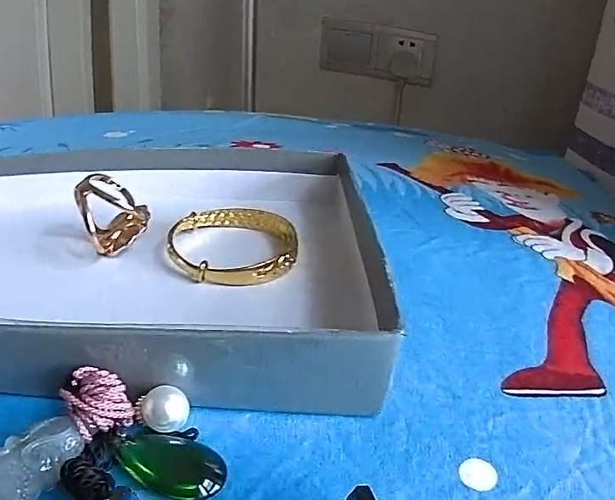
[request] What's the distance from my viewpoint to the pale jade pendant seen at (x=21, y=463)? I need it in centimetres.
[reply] Maybe 11.2 centimetres.
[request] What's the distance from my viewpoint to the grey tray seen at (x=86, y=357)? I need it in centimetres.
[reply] Maybe 14.0 centimetres.
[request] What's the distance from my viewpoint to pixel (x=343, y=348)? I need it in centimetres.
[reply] Maybe 14.2 centimetres.
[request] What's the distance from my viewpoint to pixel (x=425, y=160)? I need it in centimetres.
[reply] Maybe 43.2 centimetres.
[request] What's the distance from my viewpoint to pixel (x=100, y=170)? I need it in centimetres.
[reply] Maybe 28.6 centimetres.
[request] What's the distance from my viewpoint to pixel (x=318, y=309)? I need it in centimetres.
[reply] Maybe 20.3 centimetres.
